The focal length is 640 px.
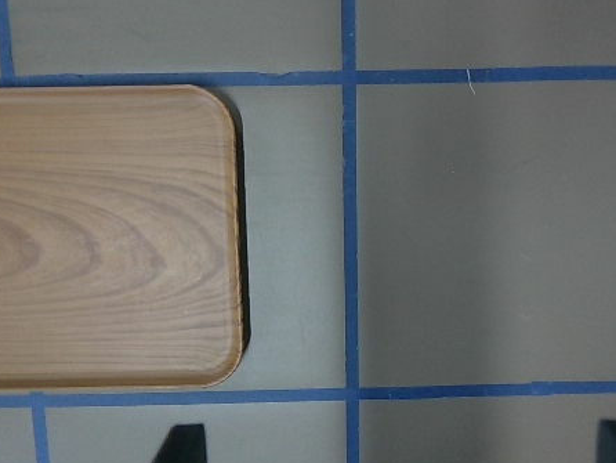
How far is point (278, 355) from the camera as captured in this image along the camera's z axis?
49.7 centimetres

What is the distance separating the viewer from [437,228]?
47.2 cm

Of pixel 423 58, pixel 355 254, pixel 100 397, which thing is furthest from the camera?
pixel 100 397

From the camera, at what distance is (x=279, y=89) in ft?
1.502

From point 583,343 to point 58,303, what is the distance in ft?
1.313

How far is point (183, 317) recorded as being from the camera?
0.492 meters

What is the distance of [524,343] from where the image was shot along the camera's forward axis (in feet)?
1.596

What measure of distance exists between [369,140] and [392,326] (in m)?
0.143

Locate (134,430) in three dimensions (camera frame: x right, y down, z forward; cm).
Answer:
(-13.4, 15.5, 51.4)

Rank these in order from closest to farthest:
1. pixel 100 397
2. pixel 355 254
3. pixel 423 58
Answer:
pixel 423 58 → pixel 355 254 → pixel 100 397

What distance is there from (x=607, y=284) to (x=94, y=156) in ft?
1.289

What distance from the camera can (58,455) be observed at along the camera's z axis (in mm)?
521

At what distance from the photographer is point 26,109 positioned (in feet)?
1.535

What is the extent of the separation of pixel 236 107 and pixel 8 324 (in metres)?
0.239

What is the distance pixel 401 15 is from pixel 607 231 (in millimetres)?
221

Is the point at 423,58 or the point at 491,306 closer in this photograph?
the point at 423,58

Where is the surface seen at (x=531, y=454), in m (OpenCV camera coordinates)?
(0.177, 0.176, 0.504)

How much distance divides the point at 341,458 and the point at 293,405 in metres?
0.058

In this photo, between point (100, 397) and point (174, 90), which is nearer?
point (174, 90)

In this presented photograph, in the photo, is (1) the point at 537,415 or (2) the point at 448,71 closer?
(2) the point at 448,71

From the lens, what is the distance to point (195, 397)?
0.506 metres

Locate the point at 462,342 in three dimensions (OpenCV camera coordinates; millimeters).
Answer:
(118, 85, 488)

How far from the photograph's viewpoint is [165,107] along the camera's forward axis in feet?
1.518
